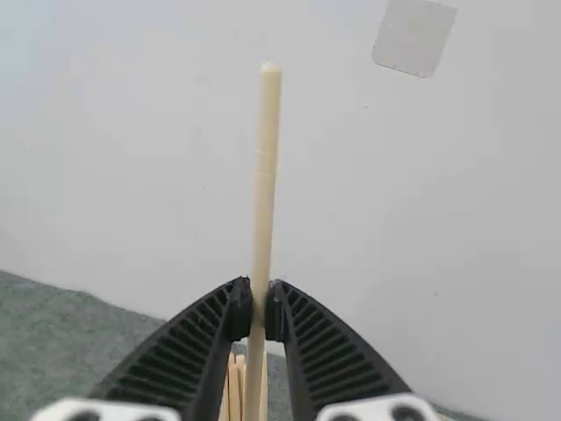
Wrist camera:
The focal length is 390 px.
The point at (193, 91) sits 15.2 in from the camera.
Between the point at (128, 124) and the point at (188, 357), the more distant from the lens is the point at (128, 124).
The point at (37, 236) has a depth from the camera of 19.1 in.
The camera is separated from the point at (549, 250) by 14.2 in.
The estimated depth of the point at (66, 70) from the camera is 16.0 in.
